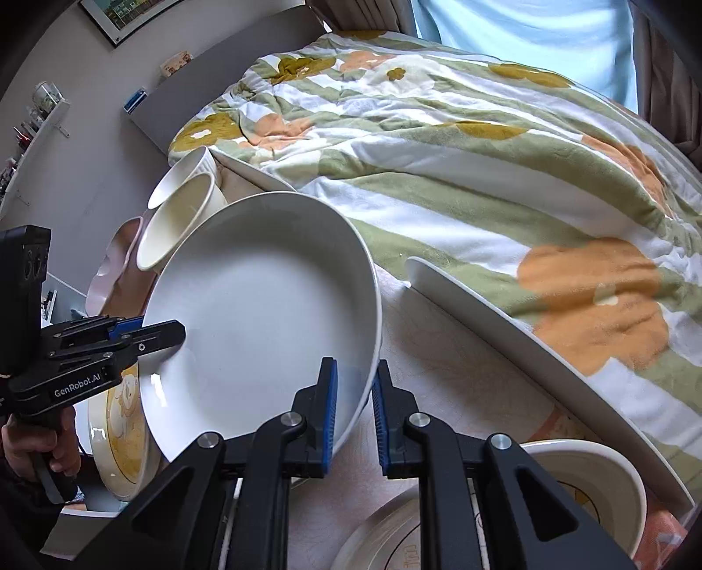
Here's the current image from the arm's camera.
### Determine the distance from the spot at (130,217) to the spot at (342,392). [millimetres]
They're about 1348 mm apart.

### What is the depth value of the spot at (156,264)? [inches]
7.2 in or so.

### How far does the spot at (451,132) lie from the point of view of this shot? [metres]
Looks like 0.352 m.

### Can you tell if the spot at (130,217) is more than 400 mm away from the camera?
yes

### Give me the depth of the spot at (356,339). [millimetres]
129 mm from the camera.

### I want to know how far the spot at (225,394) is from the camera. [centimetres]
14.3 cm from the camera.

